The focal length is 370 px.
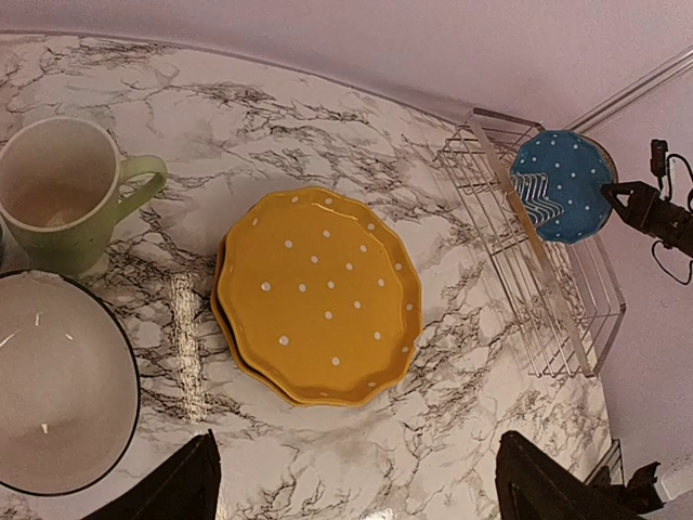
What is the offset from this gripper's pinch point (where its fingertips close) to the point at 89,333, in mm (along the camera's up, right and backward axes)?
(14, -160, -86)

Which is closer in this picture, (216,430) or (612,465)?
(216,430)

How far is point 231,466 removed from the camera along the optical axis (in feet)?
0.80

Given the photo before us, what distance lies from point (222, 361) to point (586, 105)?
85.9cm

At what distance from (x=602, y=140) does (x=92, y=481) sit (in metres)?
0.99

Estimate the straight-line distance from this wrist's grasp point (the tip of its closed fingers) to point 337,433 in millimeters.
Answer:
231

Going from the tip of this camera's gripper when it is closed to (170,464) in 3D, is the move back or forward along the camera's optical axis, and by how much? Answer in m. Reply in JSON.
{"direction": "back", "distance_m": 0.020}

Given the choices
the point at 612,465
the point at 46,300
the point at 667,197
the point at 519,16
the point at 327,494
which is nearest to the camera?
the point at 46,300

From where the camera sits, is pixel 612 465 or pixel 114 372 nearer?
pixel 114 372

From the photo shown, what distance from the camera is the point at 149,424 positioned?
0.731 ft

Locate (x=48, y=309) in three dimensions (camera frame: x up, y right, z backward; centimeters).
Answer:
(-2.5, -18.1, -16.3)

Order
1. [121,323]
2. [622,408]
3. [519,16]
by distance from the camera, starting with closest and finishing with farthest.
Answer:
[121,323] < [519,16] < [622,408]

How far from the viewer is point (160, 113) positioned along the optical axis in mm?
314

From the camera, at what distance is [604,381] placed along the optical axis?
0.66 metres

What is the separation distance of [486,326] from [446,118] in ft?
1.26

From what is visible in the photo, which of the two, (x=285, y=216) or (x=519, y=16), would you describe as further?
(x=519, y=16)

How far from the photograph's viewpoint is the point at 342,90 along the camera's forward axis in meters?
0.48

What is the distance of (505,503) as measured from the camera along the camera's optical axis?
8.2 centimetres

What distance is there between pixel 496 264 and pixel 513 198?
0.14 m

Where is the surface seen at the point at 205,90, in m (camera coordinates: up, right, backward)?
(0.197, -0.165, -0.353)

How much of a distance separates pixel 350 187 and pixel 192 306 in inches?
8.96

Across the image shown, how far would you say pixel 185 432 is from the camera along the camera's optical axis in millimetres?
236

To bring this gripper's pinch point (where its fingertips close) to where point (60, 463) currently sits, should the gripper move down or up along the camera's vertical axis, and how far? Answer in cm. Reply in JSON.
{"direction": "down", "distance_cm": 5.0}

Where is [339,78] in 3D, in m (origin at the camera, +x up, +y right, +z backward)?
(0.281, -0.021, -0.495)

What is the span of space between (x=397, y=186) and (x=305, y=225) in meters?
0.18

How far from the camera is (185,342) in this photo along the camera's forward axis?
26.2cm

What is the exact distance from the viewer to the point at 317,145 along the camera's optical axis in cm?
41.6
